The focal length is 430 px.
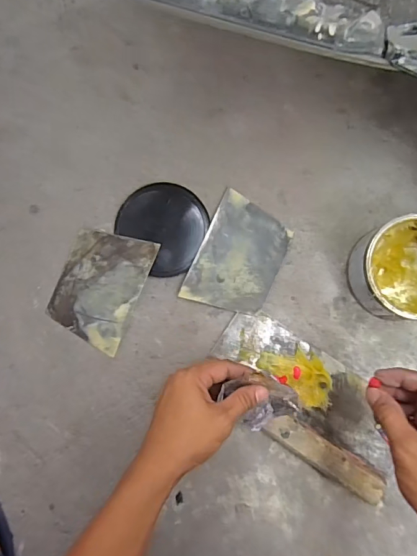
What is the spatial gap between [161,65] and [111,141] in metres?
0.122

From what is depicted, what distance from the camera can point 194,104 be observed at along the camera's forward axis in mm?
545

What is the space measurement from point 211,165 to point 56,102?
217mm

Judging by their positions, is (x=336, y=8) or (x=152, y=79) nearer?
(x=336, y=8)

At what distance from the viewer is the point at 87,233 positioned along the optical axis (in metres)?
0.519

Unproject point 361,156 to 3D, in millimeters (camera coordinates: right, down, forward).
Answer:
(192, -152, 536)

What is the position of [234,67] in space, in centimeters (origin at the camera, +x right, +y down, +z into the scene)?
(3.4, -27.1, 55.1)

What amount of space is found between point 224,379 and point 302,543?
0.245m

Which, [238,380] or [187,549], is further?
[187,549]

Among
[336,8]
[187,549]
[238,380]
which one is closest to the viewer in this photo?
[336,8]

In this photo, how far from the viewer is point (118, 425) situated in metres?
0.509

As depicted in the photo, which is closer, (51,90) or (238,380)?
(238,380)

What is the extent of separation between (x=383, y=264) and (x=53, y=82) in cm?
47.3

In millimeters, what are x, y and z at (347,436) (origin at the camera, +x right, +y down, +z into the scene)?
(162, 185, 499)

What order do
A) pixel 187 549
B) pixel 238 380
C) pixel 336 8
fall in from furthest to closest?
pixel 187 549, pixel 238 380, pixel 336 8

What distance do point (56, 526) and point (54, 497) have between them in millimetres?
32

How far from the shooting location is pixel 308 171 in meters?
0.539

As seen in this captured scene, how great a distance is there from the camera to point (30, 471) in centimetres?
50.4

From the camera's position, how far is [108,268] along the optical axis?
517 millimetres

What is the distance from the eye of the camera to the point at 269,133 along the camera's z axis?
543mm

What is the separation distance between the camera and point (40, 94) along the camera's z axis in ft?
1.804

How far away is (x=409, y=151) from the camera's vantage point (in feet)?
1.761

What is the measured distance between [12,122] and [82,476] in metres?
0.449
